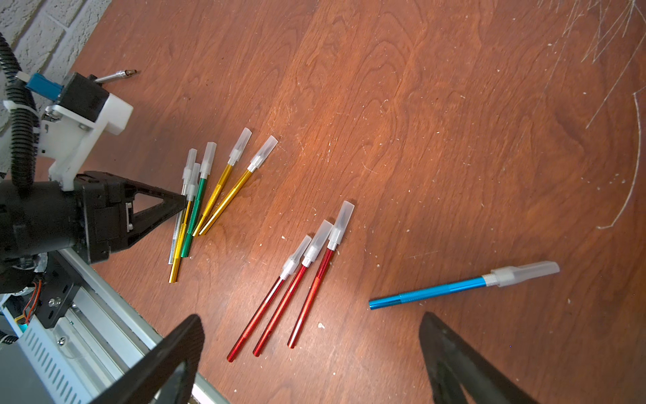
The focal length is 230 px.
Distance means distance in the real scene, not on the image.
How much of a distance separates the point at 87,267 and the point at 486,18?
57.2cm

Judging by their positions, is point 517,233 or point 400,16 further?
point 400,16

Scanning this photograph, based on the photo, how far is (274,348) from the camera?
221 mm

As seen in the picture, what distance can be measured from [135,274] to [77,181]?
139 millimetres

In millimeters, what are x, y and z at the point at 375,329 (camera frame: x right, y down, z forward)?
(57, 108, 201)

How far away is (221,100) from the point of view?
320mm

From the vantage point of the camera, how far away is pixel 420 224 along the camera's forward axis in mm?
211

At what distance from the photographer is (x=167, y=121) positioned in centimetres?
34.2

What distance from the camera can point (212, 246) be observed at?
268 millimetres

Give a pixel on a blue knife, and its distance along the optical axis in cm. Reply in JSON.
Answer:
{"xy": [430, 292], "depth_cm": 18.9}

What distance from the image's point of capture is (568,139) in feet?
0.635

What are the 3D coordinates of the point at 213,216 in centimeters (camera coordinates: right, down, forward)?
(-11.8, 2.1, 27.1)

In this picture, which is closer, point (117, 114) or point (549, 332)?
point (549, 332)

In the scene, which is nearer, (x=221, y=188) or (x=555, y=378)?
(x=555, y=378)

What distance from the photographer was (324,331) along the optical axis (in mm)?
212

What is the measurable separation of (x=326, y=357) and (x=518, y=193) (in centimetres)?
21.5

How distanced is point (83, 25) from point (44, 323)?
581 mm

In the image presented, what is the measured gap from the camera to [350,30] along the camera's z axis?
0.286m
